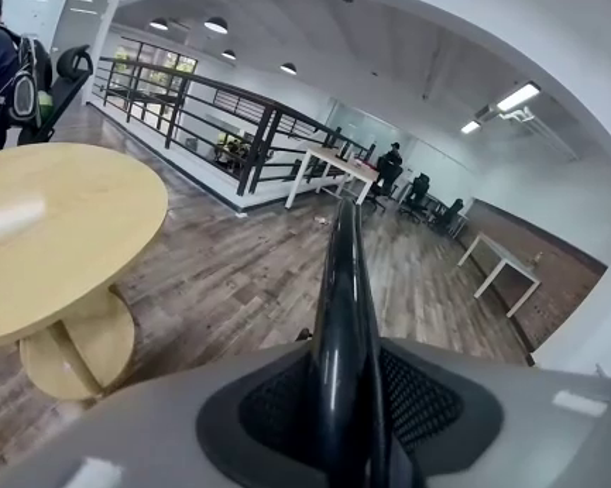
Between the spot at column 472, row 309 and the spot at column 203, row 188, what's the distance (m)? Roughly is fine. Just about 3.3 meters.
Between the spot at column 477, row 171 and the spot at column 263, row 275, what's the distance (m)? Roughly is fine. Just about 6.1 meters.
Between the spot at column 436, row 248 and the spot at column 313, row 247, what's the distance (m)? Roughly is fine. Just about 2.9 meters.
Which is the more faraway one, the spot at column 436, row 248 or the spot at column 477, row 171? The spot at column 477, row 171, by depth.
Tell me how far into the scene the spot at column 263, row 275 sits, measured from the camera. Measure in m. Roughly is fine. It's roughly 1.4 meters from the lens.
the camera and the spot at column 472, row 309 less than 3.5 meters apart? yes
Which one is farther, camera-wise: the spot at column 313, row 247 or the spot at column 297, row 184? Farther: the spot at column 297, row 184
So how far away from us is the spot at column 203, row 188 in this picture (m)? Roughly is fine. About 2.0 meters.
